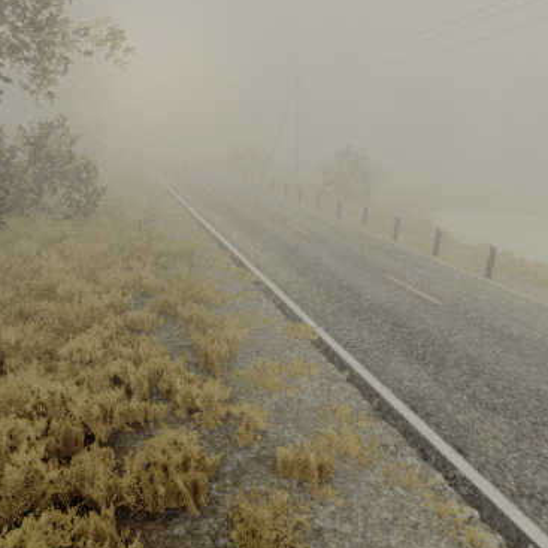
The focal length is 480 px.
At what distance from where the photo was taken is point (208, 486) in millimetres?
5152

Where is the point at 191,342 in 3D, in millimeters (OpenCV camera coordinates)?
(-1480, 1159, 8402)

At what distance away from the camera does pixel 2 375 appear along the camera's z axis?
6.78 m

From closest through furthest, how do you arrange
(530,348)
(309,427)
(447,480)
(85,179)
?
(447,480) < (309,427) < (530,348) < (85,179)

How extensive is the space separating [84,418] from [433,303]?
8.60m

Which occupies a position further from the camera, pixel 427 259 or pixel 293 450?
pixel 427 259

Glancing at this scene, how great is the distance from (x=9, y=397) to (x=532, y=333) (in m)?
9.78

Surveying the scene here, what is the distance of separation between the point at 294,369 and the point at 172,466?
11.1ft

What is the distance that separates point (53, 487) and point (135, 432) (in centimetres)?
135

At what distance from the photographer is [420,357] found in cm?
871

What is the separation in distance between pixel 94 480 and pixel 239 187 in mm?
29659

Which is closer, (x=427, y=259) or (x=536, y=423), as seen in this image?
(x=536, y=423)

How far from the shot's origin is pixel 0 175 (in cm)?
1390

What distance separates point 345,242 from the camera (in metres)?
17.8

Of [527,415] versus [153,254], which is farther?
[153,254]

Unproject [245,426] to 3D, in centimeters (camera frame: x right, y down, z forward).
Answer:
(-38, 174, 583)

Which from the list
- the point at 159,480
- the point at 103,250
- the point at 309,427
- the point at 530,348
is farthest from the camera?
the point at 103,250

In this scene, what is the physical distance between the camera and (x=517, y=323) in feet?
36.9

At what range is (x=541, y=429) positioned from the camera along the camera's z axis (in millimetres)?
7000

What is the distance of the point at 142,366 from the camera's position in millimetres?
6698
